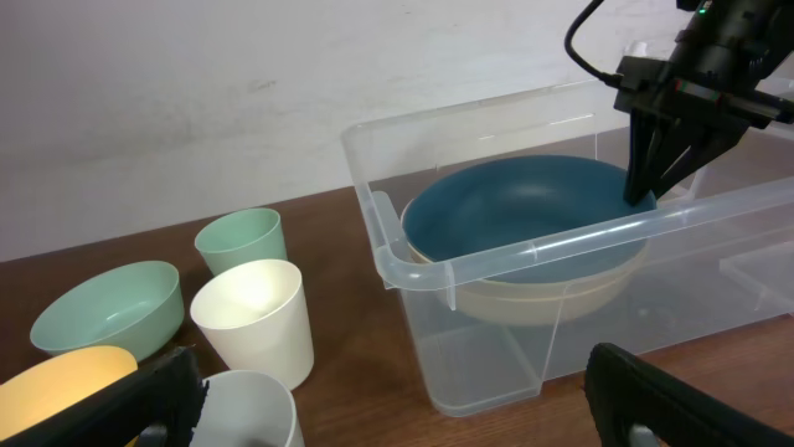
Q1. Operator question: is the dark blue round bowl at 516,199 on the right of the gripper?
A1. yes

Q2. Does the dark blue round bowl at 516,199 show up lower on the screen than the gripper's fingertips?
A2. No.

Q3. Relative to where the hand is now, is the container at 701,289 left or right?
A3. To center on the container at 701,289, the arm must translate right.

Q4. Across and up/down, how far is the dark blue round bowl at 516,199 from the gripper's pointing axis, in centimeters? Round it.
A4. The alignment correction needed for the dark blue round bowl at 516,199 in the tool frame is 12 cm right and 9 cm down.

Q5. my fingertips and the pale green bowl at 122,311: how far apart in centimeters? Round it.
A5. The separation between the fingertips and the pale green bowl at 122,311 measures 43 cm.

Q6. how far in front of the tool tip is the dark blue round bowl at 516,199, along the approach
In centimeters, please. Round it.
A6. The approach depth from the fingertips to the dark blue round bowl at 516,199 is about 32 cm.

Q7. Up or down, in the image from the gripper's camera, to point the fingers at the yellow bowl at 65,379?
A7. In image space, the end effector points at the yellow bowl at 65,379 after moving down.

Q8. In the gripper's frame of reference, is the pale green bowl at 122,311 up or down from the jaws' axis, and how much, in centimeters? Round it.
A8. For the arm to point straight at the pale green bowl at 122,311, its up/down shift in the tool frame is 19 cm down.

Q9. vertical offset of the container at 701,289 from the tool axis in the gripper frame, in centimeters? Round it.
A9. The up/down offset of the container at 701,289 from the tool axis, in the gripper's own frame, is 8 cm down.

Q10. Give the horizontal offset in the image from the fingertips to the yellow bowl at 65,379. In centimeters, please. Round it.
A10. Taken left-right from the claw, the yellow bowl at 65,379 is located 25 cm left.

